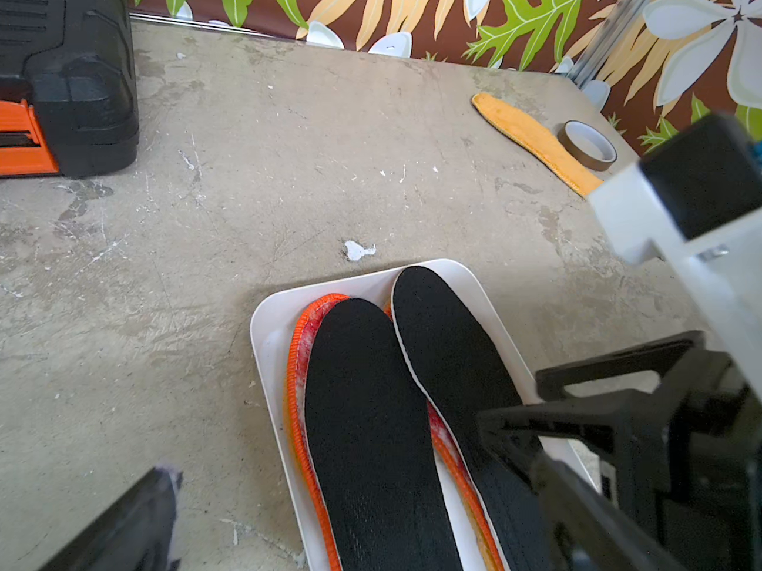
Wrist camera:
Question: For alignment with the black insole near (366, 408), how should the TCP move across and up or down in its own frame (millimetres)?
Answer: 1 mm right; 98 mm down.

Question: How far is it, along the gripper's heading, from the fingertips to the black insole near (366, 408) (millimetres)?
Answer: Roughly 119 mm.

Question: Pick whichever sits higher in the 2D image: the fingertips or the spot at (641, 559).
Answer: The fingertips.

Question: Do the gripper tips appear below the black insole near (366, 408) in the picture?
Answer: Yes.

